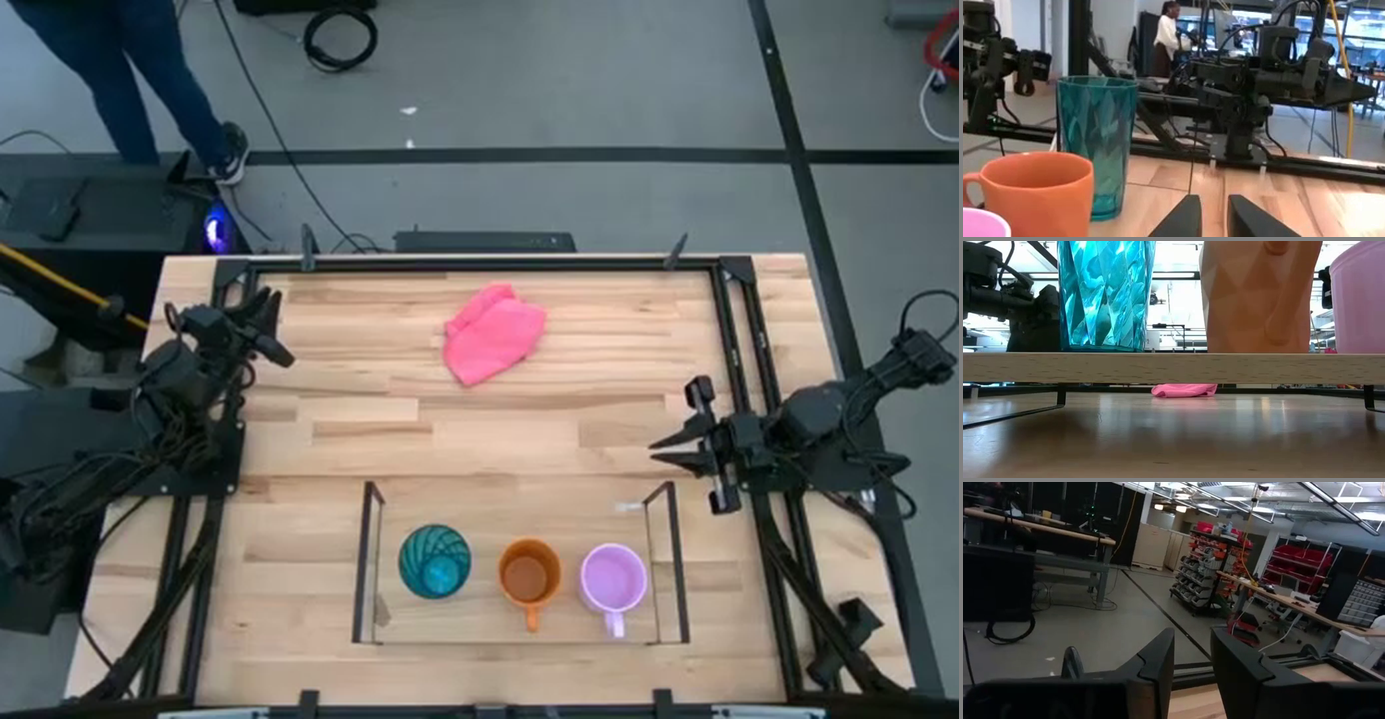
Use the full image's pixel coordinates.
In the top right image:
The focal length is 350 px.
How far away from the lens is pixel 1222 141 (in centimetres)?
84.7

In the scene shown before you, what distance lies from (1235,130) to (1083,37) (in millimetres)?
369

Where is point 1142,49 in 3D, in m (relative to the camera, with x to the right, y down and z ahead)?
(-0.482, -1.058, 5.595)

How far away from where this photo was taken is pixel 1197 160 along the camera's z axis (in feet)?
2.544

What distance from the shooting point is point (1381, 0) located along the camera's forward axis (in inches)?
212.12

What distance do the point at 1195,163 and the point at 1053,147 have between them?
0.291 m

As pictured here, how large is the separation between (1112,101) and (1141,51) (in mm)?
5344

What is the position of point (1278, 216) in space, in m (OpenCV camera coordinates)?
(0.165, 0.156, 0.541)

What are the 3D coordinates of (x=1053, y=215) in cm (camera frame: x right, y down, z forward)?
(-8.9, 7.3, 26.1)

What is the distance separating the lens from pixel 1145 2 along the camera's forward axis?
5521mm

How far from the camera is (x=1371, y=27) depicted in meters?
5.407

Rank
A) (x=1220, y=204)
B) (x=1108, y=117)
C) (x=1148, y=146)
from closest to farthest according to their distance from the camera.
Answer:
1. (x=1108, y=117)
2. (x=1220, y=204)
3. (x=1148, y=146)

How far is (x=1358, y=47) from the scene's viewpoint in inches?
215.24

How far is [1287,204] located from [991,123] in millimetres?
687

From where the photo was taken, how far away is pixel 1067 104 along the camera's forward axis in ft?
1.235

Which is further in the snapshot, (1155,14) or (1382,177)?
(1155,14)

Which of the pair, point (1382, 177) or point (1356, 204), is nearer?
point (1356, 204)

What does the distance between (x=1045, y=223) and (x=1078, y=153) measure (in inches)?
5.26

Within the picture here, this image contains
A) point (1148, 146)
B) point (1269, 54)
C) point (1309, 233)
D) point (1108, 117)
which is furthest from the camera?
point (1148, 146)

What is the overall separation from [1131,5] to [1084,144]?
5.310 m

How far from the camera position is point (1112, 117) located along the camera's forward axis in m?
0.381

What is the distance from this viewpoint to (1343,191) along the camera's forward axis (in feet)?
2.179

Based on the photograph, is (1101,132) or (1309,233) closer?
(1101,132)
